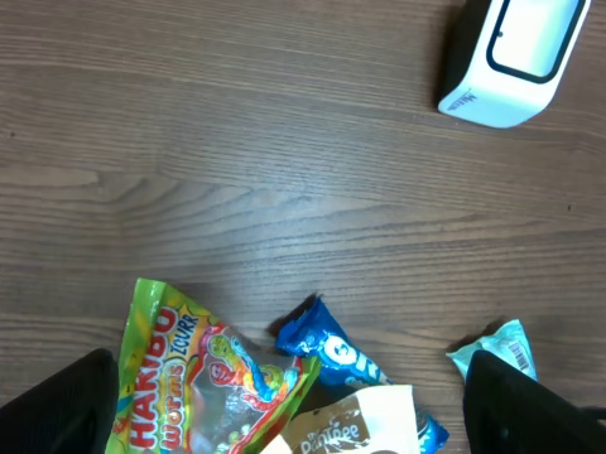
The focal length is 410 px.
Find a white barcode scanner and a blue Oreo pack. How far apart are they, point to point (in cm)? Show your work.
White barcode scanner: at (515, 35), depth ≈ 34.8 cm
Blue Oreo pack: at (311, 336), depth ≈ 34.9 cm
Difference across the image ≈ 31.1 cm
Depth difference = 34.9 − 34.8 = 0.1 cm
Distance = √(difference across the image² + depth difference²) = √(31.1² + 0.1²) = 31.1 cm
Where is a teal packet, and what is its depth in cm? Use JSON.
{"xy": [506, 342], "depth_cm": 41.1}
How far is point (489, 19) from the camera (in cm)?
34.3
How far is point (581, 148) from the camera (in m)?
0.446
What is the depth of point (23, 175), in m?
0.339
